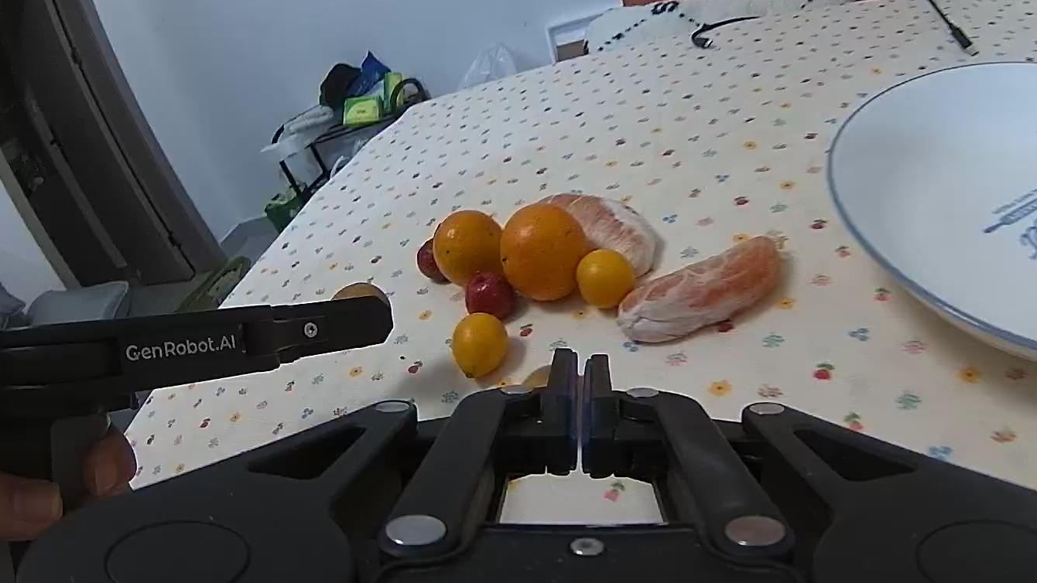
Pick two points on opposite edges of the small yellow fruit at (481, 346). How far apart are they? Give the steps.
True span ~ 2.5 cm
Endpoints: (450, 346), (508, 346)
Span in the image = 508 - 450 = 58 px
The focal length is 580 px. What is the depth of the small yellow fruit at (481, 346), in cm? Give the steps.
Depth = focal length * true span / span in the image = 580 * 2.5 / 58 = 25.0 cm
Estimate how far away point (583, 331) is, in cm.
24.4
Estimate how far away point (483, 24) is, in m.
1.832
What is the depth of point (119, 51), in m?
2.023
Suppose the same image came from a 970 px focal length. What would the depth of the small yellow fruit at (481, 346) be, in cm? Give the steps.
Depth = focal length * true span / span in the image = 970 * 2.5 / 58 = 41.8 cm
